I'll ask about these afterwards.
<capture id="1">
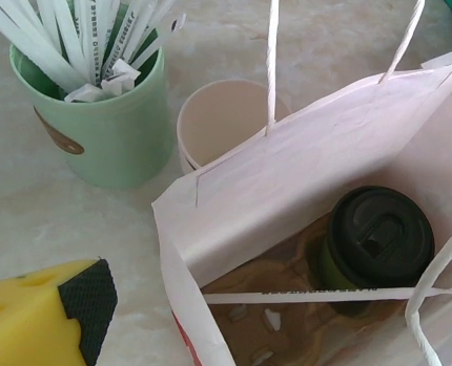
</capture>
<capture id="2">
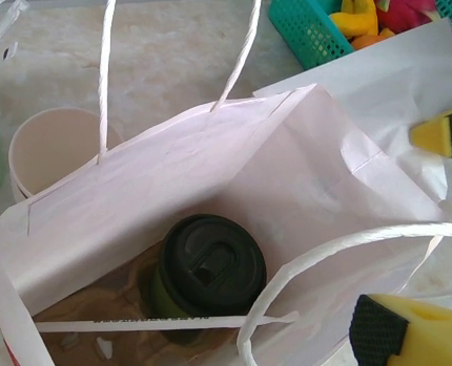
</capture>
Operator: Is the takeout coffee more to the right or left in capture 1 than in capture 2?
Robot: Right.
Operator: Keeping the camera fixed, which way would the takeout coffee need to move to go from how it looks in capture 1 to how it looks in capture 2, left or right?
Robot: Left.
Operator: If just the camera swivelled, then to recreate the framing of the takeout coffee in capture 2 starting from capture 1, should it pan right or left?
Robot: Right.
